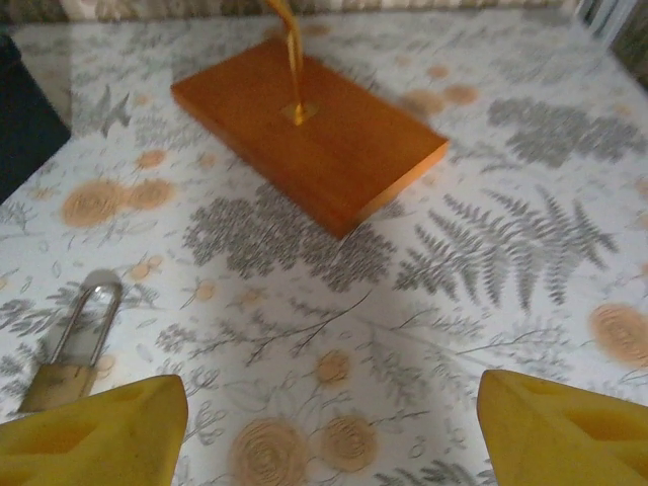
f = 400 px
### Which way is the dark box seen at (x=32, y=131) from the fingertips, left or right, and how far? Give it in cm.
22.2 to the left

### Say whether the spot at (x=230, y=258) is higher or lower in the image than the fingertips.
Higher.

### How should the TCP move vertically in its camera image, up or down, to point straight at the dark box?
up

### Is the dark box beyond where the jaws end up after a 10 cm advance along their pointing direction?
Yes.

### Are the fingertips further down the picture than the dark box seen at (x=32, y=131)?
Yes.

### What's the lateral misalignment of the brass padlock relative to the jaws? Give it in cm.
14.1 to the left

